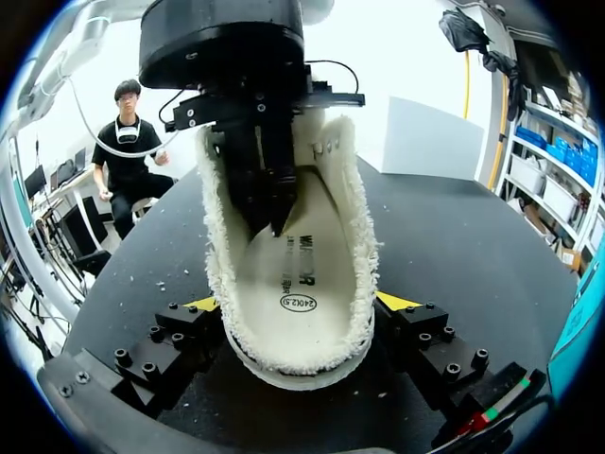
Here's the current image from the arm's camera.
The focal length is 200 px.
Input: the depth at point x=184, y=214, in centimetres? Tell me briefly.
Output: I'd say 21.3 centimeters.
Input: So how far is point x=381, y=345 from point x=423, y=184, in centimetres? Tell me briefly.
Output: That's roughly 29.4 centimeters.
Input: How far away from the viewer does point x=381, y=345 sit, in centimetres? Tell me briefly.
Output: It's roughly 9.4 centimeters from the lens.
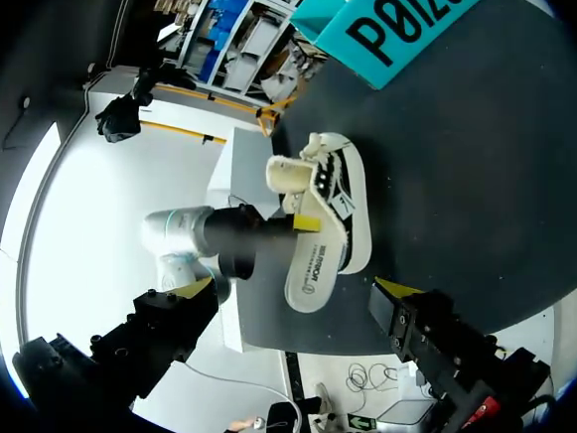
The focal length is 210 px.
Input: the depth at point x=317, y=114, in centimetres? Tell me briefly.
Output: I'd say 47.8 centimeters.
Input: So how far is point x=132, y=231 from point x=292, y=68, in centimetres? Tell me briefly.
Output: That's roughly 225.3 centimeters.
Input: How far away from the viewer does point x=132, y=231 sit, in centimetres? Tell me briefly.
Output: It's roughly 134.1 centimeters from the lens.
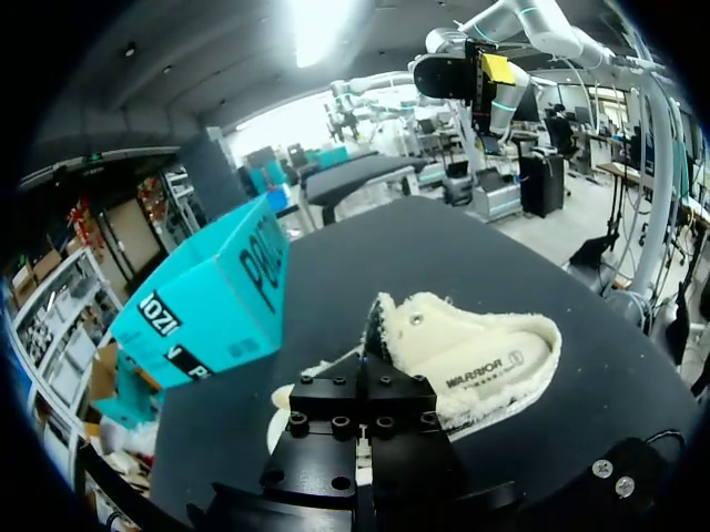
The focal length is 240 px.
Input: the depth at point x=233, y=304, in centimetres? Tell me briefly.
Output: I'd say 24.7 centimeters.
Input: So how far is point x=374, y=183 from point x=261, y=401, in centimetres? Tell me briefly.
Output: That's roughly 116.6 centimeters.
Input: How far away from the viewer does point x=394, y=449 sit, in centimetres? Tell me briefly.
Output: It's roughly 5.5 centimeters from the lens.
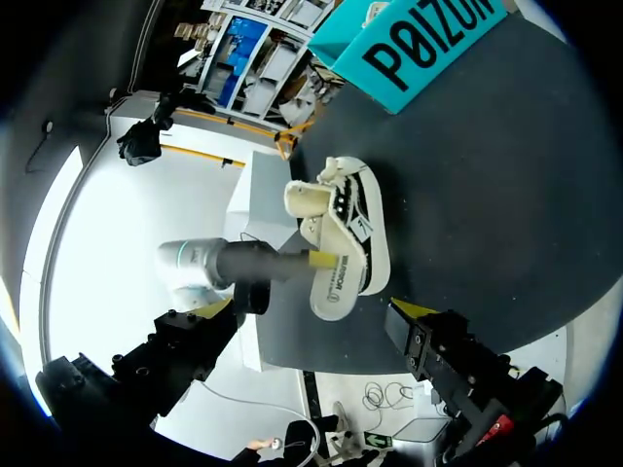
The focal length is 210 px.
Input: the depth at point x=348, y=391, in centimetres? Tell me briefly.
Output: I'd say 118.1 centimeters.
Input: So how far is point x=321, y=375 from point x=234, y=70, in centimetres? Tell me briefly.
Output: That's roughly 308.8 centimeters.
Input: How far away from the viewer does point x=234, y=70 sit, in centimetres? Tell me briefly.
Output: It's roughly 156.1 centimeters from the lens.
